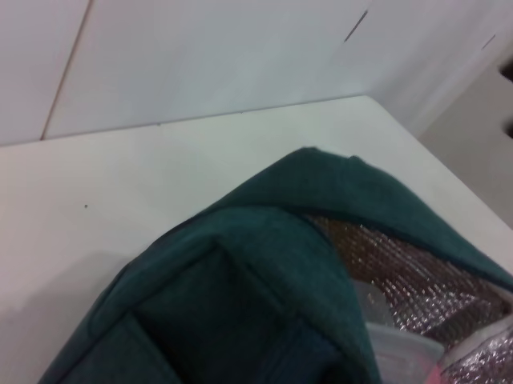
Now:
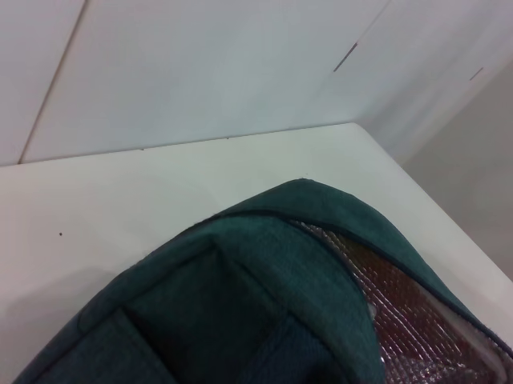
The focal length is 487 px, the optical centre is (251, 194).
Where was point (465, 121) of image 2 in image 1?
[478, 92]
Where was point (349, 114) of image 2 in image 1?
[361, 86]
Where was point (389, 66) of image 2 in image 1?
[399, 35]
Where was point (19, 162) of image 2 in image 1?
[41, 137]
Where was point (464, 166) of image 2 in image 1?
[479, 137]
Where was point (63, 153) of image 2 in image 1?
[83, 129]
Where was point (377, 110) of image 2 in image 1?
[389, 82]
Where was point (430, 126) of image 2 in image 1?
[443, 98]
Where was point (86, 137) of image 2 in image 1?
[104, 112]
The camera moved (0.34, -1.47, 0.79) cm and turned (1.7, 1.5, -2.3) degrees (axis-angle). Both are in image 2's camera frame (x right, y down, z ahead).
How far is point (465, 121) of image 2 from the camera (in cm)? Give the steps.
Match in image 1: (478, 92)
Lens distortion: small
Corrected for the turn = (478, 92) rotated by (-1.7, -1.5, 2.3) degrees = (465, 117)
Parallax in y = 117 - 121 = -4 px, too small to triangulate
Estimated depth: about 150.2 cm
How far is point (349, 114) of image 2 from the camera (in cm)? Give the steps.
Match in image 1: (361, 86)
Lens distortion: small
Corrected for the turn = (361, 86) rotated by (-1.7, -1.5, 2.3) degrees = (351, 106)
Parallax in y = 106 - 114 = -8 px, too small to triangulate
Estimated depth: about 80.3 cm
